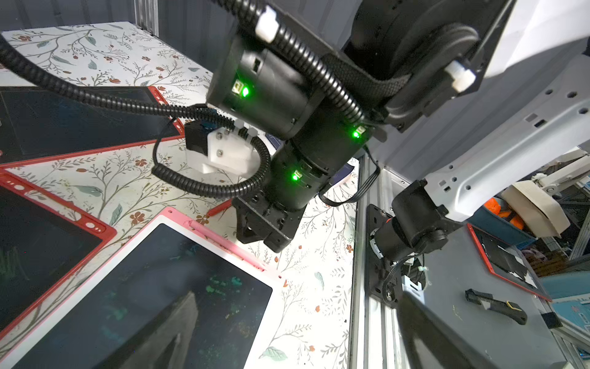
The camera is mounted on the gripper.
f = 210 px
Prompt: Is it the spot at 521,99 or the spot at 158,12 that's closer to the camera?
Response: The spot at 521,99

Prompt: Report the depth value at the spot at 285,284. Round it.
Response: About 29cm

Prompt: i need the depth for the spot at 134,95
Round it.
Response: About 38cm

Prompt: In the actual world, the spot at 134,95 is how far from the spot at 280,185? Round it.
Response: About 38cm

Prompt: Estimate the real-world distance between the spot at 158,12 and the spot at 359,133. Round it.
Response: About 72cm

